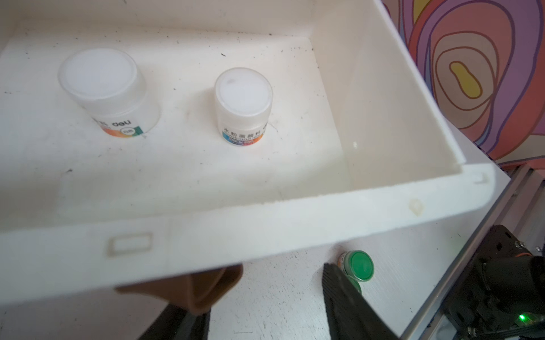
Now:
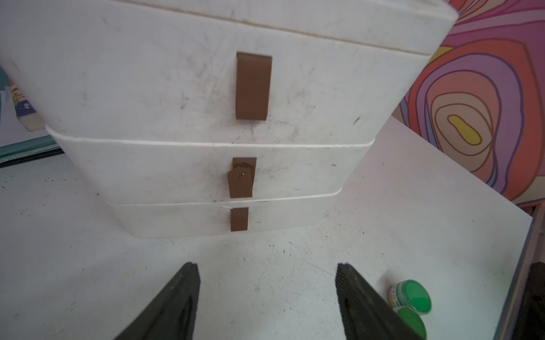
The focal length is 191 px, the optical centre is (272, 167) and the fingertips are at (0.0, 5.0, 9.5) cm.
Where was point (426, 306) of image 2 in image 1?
[368, 274]
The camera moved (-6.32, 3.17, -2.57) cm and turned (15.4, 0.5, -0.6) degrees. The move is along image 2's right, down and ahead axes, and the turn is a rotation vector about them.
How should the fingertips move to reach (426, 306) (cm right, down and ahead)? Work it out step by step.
Match in image 1: (368, 274)
Lens distortion: small
Without the rotation = (368, 274) rotated by (-15.4, -0.5, 0.6) degrees = (386, 356)
Parallax in y = 356 − 306 = 50 px
Pixels from centre = 356 − 167 = 189 px
Depth = (focal length × move down − pixels from centre × move ahead) ÷ parallax = (191 × 3.17 − 189 × (-2.57)) ÷ 50 = (605.47 − (-485.73)) ÷ 50 = 1091.2 ÷ 50 = 21.8 cm
Right of the camera ≈ 17.7 cm
Down from the camera ≈ 15.0 cm
From the fingertips = (right, down, depth) − fingertips = (17.7, 15.0, 21.8) − (0.0, 5.0, 9.5) = (17.7, 10.0, 12.3) cm
Between the fingers? no
